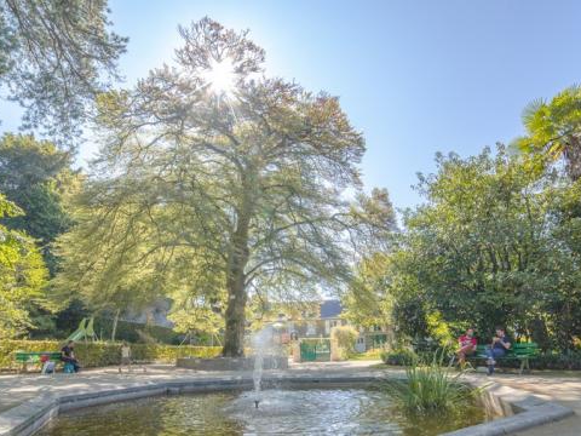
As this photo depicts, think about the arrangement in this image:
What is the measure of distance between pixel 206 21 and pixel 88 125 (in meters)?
8.19

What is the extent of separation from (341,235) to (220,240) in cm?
642

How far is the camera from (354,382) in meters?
12.1

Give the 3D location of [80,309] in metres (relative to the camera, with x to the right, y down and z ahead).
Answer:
(-16.66, 7.23, 31.87)

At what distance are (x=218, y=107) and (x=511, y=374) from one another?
564 inches

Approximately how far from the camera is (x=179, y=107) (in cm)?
1603

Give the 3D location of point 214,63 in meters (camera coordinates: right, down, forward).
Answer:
(-3.14, -6.38, 16.73)

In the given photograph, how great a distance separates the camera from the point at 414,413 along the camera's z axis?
6974mm

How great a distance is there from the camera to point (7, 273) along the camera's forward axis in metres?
23.6

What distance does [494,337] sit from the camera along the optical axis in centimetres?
1445

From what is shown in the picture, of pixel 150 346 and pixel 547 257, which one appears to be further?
pixel 150 346

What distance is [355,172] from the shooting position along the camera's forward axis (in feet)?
62.3

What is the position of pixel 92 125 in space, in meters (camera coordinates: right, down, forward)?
(-5.67, -2.65, 11.51)

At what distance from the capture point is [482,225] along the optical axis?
51.0ft

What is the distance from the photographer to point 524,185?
1603 cm

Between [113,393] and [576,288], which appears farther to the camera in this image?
[576,288]

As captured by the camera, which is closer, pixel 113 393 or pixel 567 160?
pixel 113 393

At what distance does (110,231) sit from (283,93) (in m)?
9.24

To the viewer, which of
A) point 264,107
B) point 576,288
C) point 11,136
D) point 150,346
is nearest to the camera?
point 576,288

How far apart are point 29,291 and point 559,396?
25.3m

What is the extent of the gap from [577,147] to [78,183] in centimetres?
2092

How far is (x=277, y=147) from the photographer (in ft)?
61.9

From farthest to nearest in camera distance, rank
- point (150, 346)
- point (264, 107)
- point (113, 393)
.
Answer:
point (150, 346), point (264, 107), point (113, 393)
